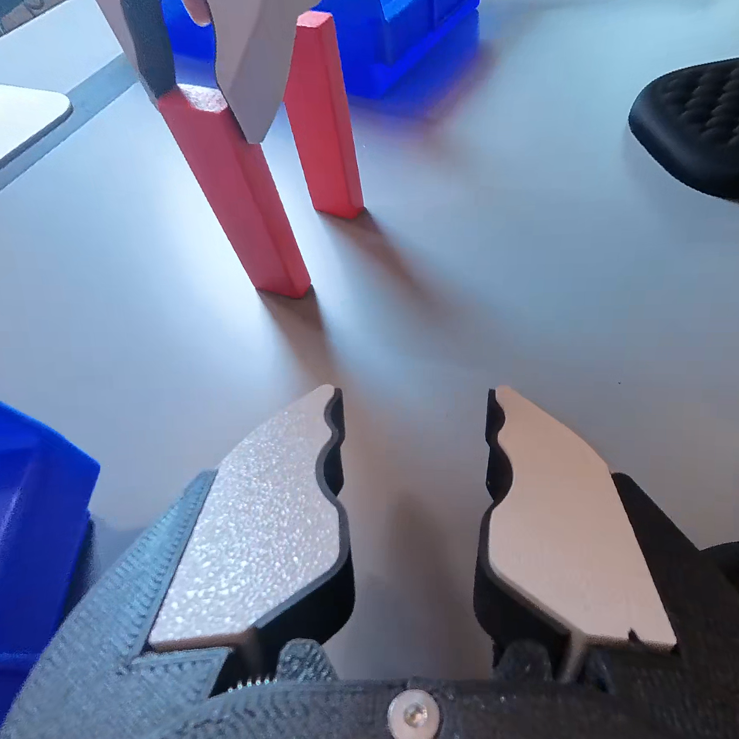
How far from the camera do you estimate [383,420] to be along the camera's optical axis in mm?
191

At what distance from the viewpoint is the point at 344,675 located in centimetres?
13.4

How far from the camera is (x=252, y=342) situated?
0.751 feet

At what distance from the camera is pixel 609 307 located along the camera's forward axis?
0.694 ft

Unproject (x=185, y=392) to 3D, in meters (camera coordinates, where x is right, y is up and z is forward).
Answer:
(-0.084, -0.013, 0.215)

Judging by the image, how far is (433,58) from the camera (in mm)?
390

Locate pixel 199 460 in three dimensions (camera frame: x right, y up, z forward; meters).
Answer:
(-0.071, -0.041, 0.192)

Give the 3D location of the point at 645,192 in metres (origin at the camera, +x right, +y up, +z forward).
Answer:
(0.168, 0.104, 0.260)

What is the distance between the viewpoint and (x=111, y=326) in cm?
24.8

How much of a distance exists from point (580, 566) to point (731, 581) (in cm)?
10.0

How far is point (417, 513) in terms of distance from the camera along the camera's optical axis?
0.536 ft

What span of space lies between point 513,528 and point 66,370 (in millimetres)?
237

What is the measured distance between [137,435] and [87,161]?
0.24 meters

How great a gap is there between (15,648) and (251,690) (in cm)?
11.6

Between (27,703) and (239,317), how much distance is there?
7.81 inches

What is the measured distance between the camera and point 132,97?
0.40 metres

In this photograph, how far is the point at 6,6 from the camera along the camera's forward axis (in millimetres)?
1758
